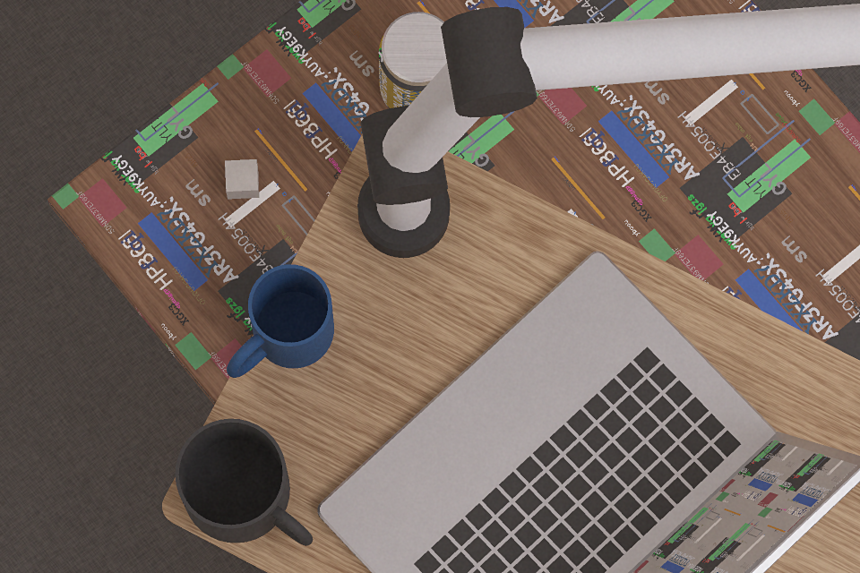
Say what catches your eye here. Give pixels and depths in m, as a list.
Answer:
- laptop [588,456]: 2.642 m

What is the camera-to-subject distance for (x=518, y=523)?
2.630 metres

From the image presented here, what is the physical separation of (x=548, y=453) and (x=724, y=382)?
0.156m

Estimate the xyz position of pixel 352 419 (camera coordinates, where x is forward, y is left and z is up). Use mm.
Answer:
(2660, 64, -109)

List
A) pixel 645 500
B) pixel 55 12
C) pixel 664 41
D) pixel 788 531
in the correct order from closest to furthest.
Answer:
pixel 664 41 < pixel 788 531 < pixel 645 500 < pixel 55 12

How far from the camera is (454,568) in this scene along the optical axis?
2.622 meters

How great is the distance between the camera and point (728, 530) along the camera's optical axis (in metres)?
2.542

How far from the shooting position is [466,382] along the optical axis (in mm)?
2655

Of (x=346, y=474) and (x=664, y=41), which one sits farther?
(x=346, y=474)

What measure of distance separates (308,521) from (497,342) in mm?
214

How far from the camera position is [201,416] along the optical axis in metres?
3.447

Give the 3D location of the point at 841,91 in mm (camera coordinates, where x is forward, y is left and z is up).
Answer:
(3528, -449, 213)

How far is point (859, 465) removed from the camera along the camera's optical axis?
2464 millimetres

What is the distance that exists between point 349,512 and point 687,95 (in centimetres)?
45.4

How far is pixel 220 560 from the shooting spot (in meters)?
3.415

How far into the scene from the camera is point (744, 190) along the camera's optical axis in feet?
8.872

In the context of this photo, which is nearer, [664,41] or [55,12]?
[664,41]

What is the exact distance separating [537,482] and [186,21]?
1.067 meters
